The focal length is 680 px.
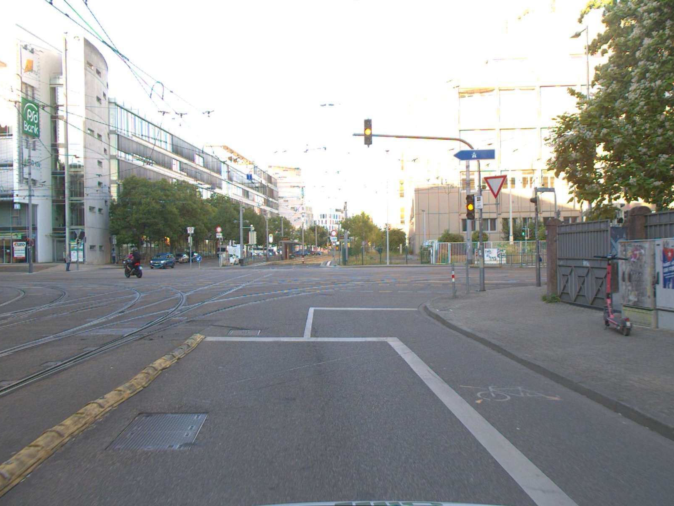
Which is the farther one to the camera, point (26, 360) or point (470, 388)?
point (26, 360)

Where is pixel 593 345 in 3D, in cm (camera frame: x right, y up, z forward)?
(387, -133, 1017)

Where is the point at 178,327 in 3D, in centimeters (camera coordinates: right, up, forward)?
(-328, -146, 1417)

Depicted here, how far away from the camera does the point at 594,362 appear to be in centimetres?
884

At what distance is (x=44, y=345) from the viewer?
11.9 metres

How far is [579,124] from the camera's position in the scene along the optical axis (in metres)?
19.9

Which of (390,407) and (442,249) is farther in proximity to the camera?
(442,249)

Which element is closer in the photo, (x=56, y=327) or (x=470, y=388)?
(x=470, y=388)

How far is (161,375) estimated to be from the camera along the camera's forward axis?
8.49 meters

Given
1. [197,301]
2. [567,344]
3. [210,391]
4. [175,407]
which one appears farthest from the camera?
[197,301]

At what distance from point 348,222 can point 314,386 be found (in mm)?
62399

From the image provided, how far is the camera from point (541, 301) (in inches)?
677

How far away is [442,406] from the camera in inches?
271

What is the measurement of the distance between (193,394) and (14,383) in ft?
8.20

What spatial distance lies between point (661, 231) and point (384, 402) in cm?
715

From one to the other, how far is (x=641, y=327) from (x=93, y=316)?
12759mm

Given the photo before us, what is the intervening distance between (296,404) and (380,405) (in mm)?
858

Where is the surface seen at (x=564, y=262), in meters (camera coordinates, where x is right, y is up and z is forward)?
(5.46, -0.22, 16.18)

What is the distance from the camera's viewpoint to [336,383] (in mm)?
8150

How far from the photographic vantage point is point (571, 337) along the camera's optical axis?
36.0 ft

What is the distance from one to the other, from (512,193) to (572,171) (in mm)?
60037

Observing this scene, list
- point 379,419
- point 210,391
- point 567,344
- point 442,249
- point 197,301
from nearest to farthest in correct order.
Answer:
point 379,419 → point 210,391 → point 567,344 → point 197,301 → point 442,249

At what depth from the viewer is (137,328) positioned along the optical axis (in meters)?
14.1
